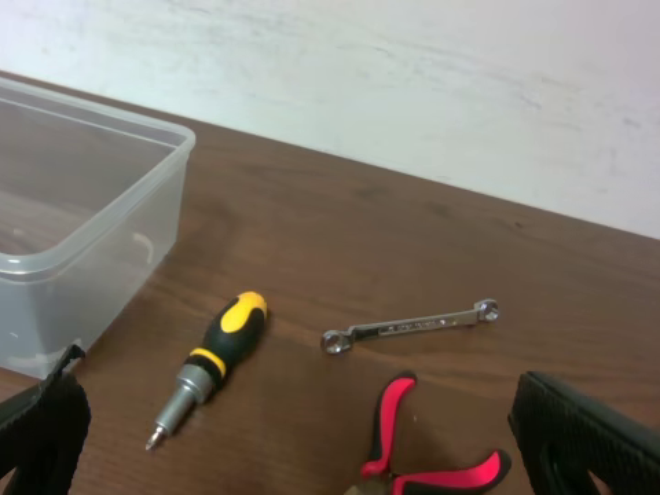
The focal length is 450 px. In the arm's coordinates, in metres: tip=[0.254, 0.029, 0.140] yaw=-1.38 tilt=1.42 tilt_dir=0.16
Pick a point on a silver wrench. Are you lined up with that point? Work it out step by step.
Silver wrench: pixel (337, 338)
Going straight down, the gripper lands: below the picture
Offset right in the picture: about 0.053 m
Offset up in the picture: about 0.174 m
Picture right, in the arm's axes = (cos(yaw), sin(yaw)) = (cos(-1.38), sin(-1.38)) = (0.190, -0.982)
Picture up, in the arm's axes = (-sin(yaw), cos(yaw)) = (0.982, 0.190)
Move = offset right * picture right + offset up * picture up = 0.053 * (0.190, -0.982) + 0.174 * (0.982, 0.190) = (0.181, -0.019) m
Goal = tip + move = (0.254, 0.029) + (0.181, -0.019) = (0.435, 0.010) m
Distance to move = sqrt(0.181^2 + (-0.019)^2) = 0.182 m
Lined up (within 0.02 m)? 0.182 >= 0.02, so no
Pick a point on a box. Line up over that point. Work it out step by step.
Box: pixel (22, 178)
Going straight down, the gripper lands: below the picture
Offset right in the picture: about -0.217 m
Offset up in the picture: about 0.283 m
Picture right, in the arm's axes = (cos(yaw), sin(yaw)) = (cos(-1.38), sin(-1.38)) = (0.190, -0.982)
Picture up, in the arm's axes = (-sin(yaw), cos(yaw)) = (0.982, 0.190)
Move = offset right * picture right + offset up * picture up = -0.217 * (0.190, -0.982) + 0.283 * (0.982, 0.190) = (0.237, 0.267) m
Goal = tip + move = (0.254, 0.029) + (0.237, 0.267) = (0.491, 0.296) m
Distance to move = sqrt(0.237^2 + 0.267^2) = 0.357 m
Lined up before moving (within 0.02 m)? 0.357 >= 0.02, so no
